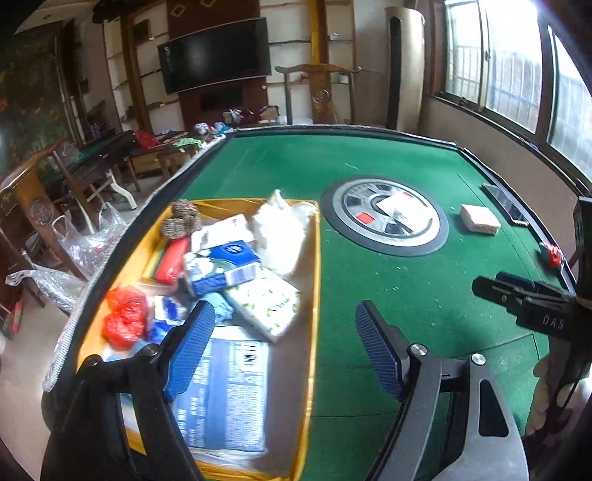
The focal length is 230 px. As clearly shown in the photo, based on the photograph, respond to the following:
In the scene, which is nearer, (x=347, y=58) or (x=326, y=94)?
(x=326, y=94)

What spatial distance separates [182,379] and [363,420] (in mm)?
155

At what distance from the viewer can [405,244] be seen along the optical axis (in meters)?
0.280

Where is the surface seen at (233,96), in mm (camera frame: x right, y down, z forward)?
(-544, -1564, 2018)

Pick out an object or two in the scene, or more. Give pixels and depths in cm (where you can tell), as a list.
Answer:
- yellow tray (315, 281)
- blue tissue pack (221, 265): 20.1 cm
- lemon-print pack (265, 302): 20.0 cm
- white bag (281, 231): 25.3 cm

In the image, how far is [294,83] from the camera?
1.908 metres

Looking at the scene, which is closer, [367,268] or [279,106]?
[367,268]

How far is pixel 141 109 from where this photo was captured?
2.036 meters

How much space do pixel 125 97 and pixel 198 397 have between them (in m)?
3.253

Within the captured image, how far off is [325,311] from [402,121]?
83.62 inches

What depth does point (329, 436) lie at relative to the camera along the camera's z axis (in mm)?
131

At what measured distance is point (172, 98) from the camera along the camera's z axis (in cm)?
202.0

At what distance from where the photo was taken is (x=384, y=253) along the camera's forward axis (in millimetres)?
271

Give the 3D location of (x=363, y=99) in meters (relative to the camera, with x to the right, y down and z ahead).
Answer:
(0.773, -1.419, 1.830)

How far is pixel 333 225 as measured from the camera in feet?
1.034

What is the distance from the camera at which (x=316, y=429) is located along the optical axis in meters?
0.137

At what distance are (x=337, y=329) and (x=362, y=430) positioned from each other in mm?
102

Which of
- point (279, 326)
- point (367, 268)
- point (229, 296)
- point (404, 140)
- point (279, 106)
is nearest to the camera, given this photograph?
point (279, 326)
